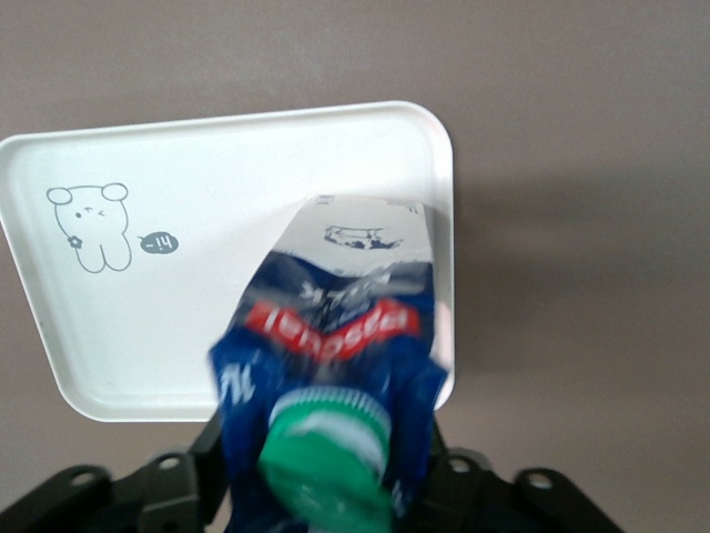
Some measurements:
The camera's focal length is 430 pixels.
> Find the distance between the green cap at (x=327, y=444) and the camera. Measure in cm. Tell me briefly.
Approximately 8.9 centimeters.
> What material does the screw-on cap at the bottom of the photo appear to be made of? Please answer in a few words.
Green plastic
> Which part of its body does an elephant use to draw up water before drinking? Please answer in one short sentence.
An elephant uses its trunk to draw up water.
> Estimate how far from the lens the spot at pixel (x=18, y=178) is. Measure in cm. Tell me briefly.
Close to 28.8 centimeters.
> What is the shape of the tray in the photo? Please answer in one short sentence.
The tray is rectangular with rounded corners.
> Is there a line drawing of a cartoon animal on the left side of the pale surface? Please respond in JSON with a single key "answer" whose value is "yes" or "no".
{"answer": "yes"}
